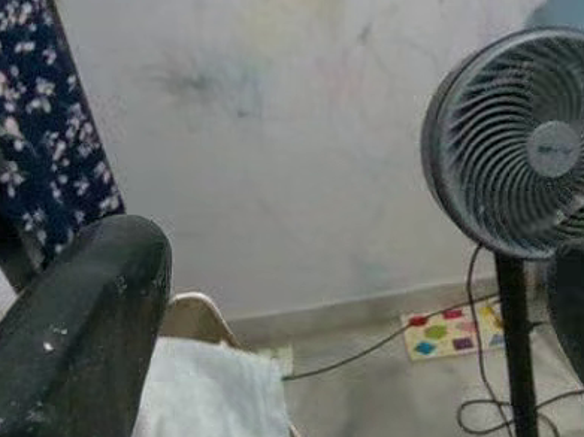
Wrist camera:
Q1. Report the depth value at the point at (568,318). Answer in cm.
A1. 9.6 cm.

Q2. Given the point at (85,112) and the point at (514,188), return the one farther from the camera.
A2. The point at (85,112).

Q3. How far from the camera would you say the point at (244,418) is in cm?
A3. 33.6 cm.

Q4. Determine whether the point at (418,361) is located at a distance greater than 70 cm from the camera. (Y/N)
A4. Y.

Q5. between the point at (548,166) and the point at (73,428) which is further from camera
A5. The point at (548,166).

